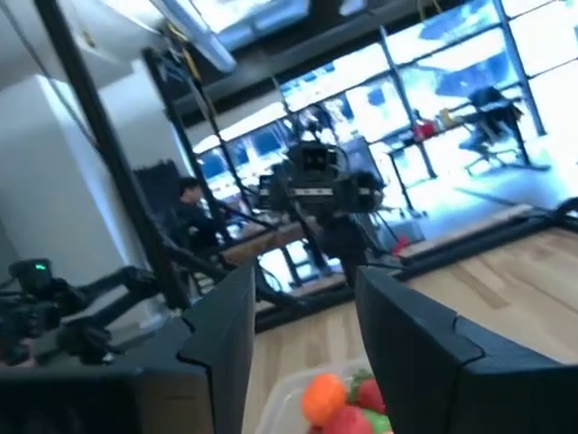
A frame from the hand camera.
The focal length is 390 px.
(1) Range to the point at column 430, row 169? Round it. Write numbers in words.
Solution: Fourteen feet.
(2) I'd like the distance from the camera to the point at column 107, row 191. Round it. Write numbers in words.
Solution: Thirteen feet.
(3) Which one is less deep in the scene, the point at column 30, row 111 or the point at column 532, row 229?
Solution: The point at column 532, row 229.
